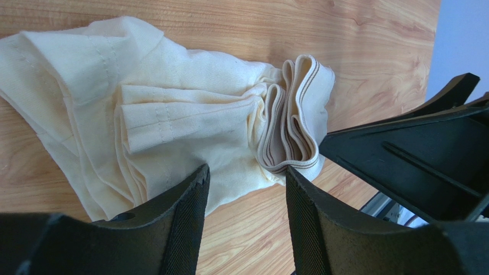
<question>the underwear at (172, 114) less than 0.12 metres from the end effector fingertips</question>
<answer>yep</answer>
